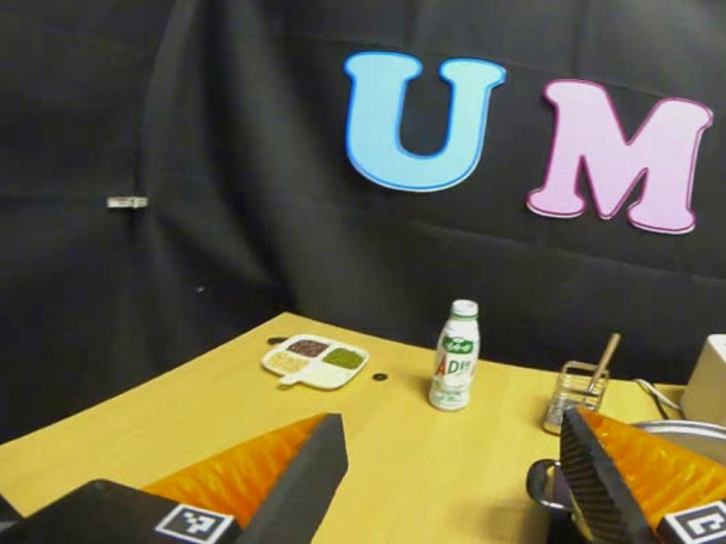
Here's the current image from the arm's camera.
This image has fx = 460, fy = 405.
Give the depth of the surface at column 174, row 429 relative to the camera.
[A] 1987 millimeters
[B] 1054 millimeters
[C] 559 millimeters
C
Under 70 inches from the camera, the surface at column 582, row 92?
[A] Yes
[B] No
A
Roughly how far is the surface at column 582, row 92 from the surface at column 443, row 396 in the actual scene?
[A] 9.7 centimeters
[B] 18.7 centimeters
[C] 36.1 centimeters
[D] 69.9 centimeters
D
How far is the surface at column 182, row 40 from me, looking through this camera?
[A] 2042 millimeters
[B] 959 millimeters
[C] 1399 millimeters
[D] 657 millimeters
B
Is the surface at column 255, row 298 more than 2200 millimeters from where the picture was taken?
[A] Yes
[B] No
B
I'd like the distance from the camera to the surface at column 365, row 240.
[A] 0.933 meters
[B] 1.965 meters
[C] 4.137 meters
A
